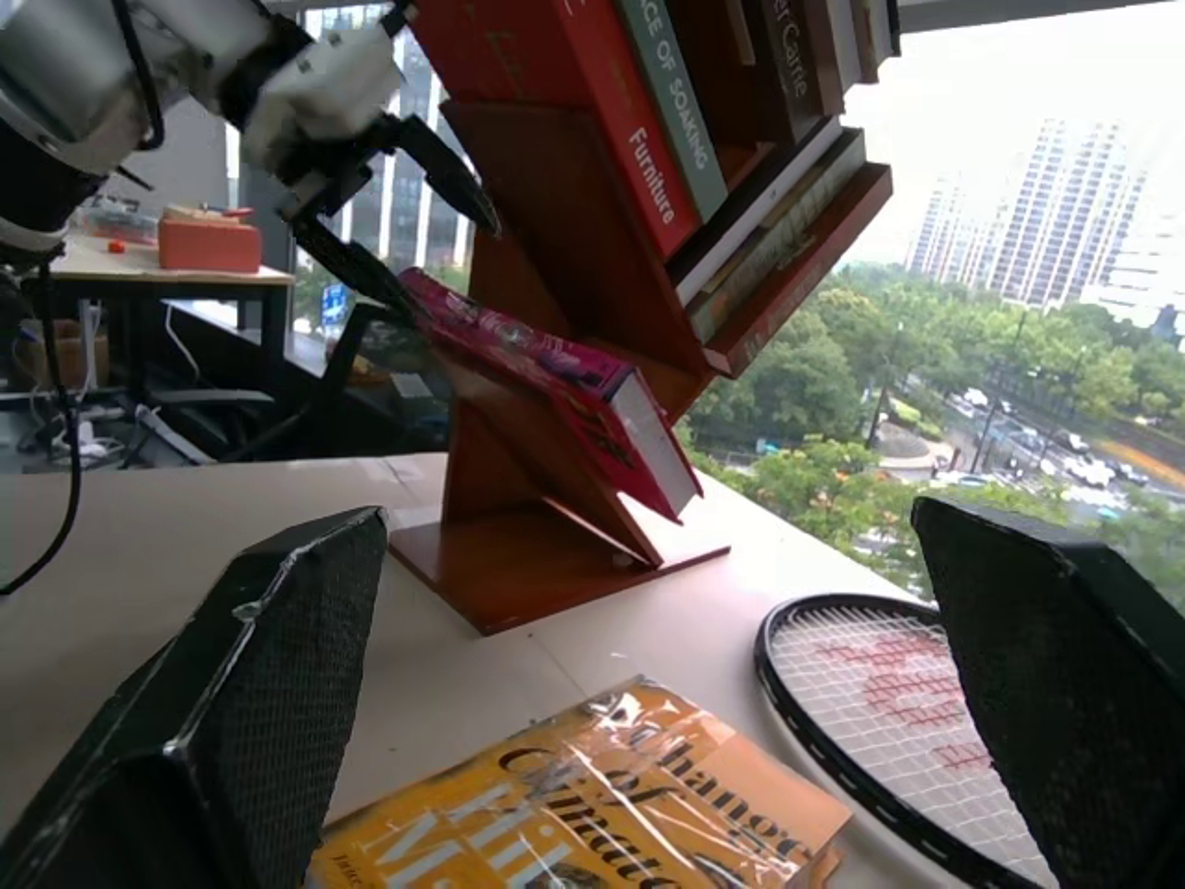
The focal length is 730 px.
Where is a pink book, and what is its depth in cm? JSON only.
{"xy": [595, 389], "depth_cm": 42.0}
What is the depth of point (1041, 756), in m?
0.073
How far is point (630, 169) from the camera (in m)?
0.458
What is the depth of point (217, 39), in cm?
34.3
